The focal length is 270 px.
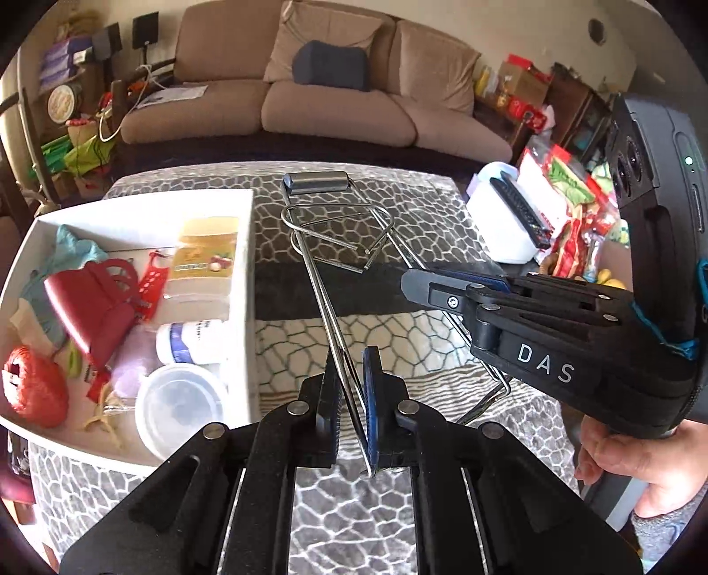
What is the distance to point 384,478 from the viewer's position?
0.244m

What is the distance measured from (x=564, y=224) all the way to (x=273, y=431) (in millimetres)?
579

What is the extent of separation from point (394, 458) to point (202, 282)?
0.906ft

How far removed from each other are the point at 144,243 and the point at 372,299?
1.178 feet

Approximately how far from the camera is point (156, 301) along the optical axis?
0.961 ft

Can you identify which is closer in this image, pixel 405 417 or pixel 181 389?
pixel 405 417

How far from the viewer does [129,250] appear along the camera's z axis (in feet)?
1.057

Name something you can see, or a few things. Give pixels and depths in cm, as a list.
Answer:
- blanket (443, 208): 57.7 cm
- white box (133, 212): 27.6 cm

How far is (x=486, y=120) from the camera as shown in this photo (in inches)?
51.19

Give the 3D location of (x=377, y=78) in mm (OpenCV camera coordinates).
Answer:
(143, -1156, 1205)

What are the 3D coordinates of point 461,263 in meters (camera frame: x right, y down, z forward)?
(0.203, -0.040, 0.478)

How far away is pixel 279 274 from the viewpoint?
378mm

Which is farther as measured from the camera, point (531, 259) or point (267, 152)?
point (267, 152)

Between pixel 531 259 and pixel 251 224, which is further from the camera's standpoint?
pixel 531 259

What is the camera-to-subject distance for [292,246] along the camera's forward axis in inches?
16.24

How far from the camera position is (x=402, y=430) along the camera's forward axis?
73mm

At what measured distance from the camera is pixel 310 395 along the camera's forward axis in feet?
0.292

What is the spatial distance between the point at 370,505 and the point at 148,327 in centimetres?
33.2
